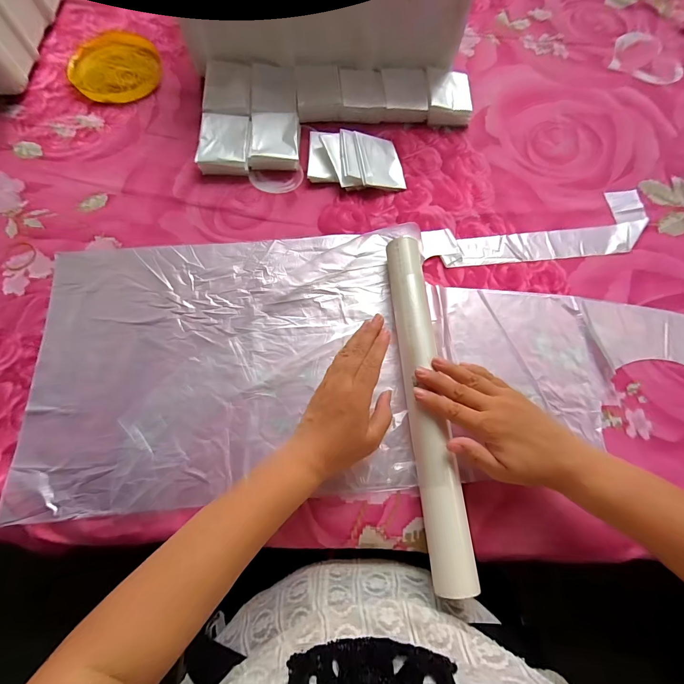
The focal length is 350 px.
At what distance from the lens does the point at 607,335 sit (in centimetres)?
40.6

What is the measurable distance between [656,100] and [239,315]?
699mm

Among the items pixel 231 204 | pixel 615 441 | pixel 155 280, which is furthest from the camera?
pixel 231 204

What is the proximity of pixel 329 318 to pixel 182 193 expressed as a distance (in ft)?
0.87

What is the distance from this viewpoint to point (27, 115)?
0.49 m

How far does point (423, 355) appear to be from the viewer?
0.37 m

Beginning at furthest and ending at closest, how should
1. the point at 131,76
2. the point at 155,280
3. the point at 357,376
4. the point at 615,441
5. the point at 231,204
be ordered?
the point at 131,76
the point at 231,204
the point at 155,280
the point at 615,441
the point at 357,376

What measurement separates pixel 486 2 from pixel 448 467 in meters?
0.77

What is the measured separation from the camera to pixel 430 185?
482mm

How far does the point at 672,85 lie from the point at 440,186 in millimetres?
429

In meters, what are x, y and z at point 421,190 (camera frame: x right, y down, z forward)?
(0.109, -0.208, 0.478)

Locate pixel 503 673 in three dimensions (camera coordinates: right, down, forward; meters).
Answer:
(0.115, 0.235, 0.248)

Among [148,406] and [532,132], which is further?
[532,132]

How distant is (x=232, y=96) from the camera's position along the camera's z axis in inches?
19.23

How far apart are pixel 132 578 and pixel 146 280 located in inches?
12.13

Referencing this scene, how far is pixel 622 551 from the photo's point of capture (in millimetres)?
318

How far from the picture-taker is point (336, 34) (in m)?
0.49

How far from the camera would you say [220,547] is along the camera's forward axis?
0.850 ft

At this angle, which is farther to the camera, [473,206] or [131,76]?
[131,76]

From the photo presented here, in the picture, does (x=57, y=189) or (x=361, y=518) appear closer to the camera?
(x=361, y=518)

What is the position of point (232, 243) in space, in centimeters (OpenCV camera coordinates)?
(-13.9, -12.5, 44.3)

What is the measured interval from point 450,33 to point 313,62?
0.19 metres

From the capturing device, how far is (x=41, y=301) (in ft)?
1.34
